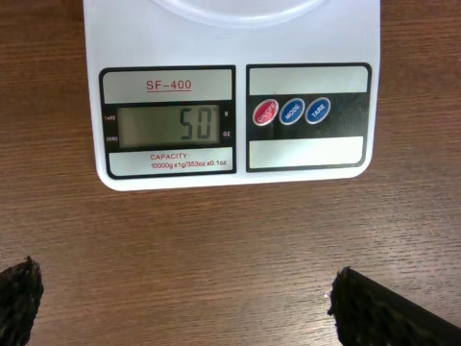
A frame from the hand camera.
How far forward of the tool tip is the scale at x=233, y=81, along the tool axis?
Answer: The forward offset of the scale from the gripper's fingertips along the approach axis is 9.4 cm.
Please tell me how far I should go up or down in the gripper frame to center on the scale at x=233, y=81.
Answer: The gripper's vertical error to the scale at x=233, y=81, expressed in its own frame, is 4.4 cm up.
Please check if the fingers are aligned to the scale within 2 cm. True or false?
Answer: False.
